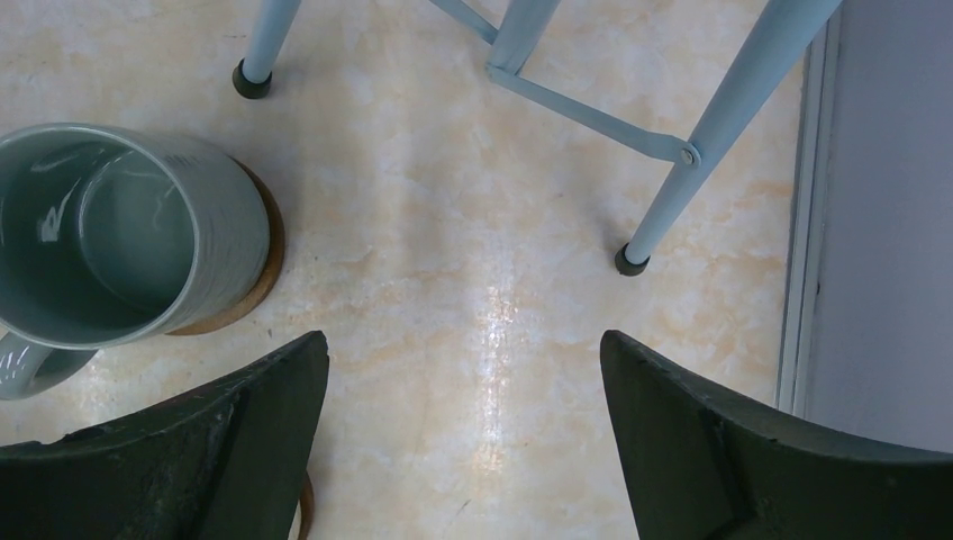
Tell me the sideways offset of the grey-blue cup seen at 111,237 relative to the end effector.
195 mm left
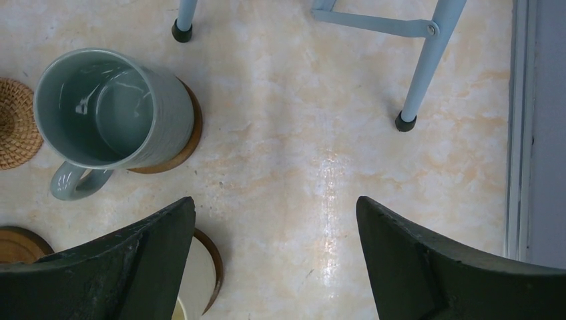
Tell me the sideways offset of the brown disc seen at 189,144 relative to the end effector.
93 mm left
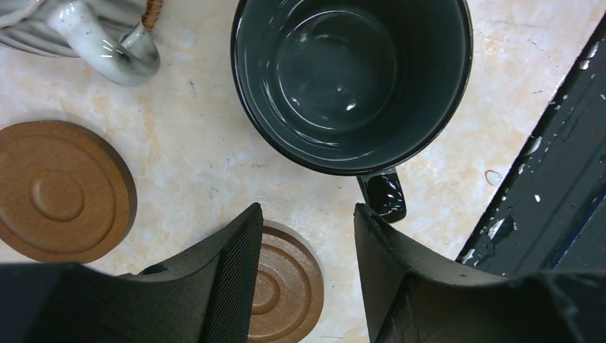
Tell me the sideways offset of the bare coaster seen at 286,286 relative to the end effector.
17 mm left
